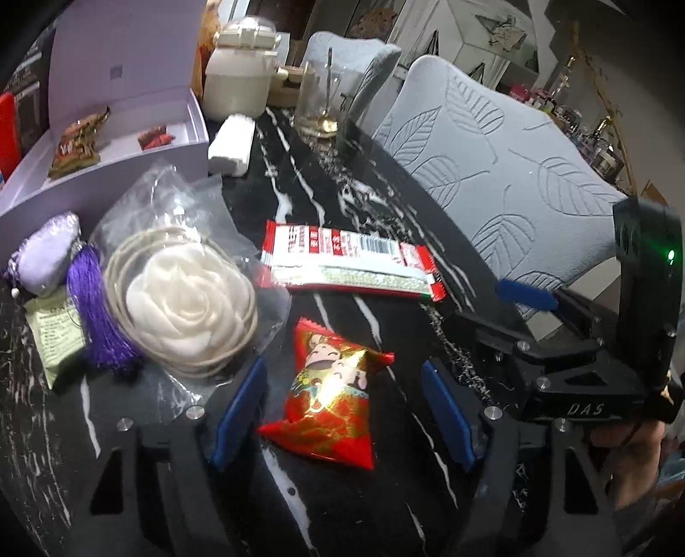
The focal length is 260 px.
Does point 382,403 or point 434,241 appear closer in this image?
point 382,403

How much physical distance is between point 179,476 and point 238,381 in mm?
49

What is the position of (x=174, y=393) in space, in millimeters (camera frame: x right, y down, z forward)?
(-84, 52, 106)

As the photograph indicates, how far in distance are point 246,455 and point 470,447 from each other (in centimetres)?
9.7

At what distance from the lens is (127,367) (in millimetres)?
95

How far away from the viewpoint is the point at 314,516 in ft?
0.298

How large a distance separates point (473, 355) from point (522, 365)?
0.303 ft

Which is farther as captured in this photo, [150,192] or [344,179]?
[344,179]

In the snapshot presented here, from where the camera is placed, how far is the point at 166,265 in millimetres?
103

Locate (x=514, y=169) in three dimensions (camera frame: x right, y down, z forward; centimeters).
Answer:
(24.3, -16.8, 28.0)

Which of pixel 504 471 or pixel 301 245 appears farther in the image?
pixel 301 245

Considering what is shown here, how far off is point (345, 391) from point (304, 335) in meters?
0.040

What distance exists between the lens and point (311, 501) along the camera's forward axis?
9.5 centimetres

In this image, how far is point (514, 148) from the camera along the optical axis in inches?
11.01

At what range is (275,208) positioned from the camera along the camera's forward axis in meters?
0.208

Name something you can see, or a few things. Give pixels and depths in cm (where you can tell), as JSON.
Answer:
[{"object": "white roll", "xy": [230, 144], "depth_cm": 21.8}, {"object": "clear plastic bag", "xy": [188, 300]}, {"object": "purple tassel", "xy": [101, 317]}, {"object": "green paper packet", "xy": [56, 338]}, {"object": "small pale purple pouch", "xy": [45, 254]}]

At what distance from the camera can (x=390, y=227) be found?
0.241 meters

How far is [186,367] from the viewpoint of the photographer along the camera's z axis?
104 millimetres
